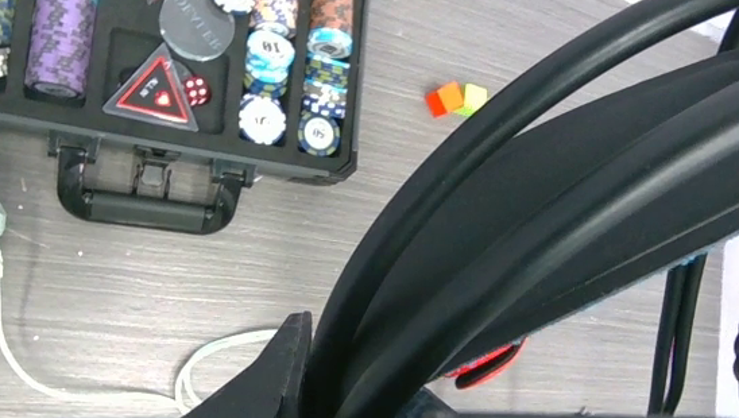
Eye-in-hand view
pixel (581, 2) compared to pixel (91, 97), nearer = Pixel (91, 97).
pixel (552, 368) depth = 67 centimetres.
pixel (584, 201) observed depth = 7 centimetres.
